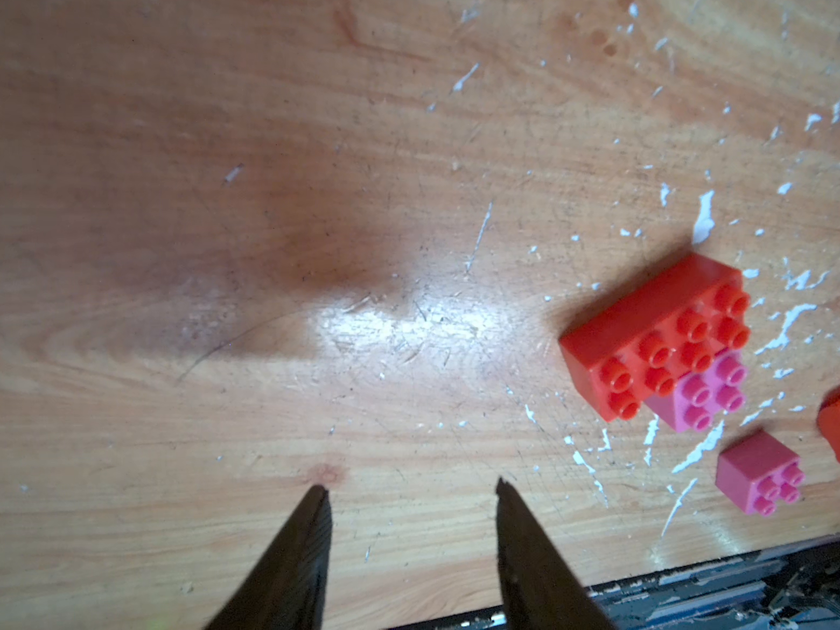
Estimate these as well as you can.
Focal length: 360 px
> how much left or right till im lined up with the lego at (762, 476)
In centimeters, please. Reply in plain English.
It comes to 19.4cm right.
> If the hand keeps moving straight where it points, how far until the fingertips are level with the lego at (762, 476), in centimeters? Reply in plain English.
About 7.2cm along the axis.
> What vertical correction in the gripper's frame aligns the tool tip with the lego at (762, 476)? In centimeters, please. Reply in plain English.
It's 8.3cm down.
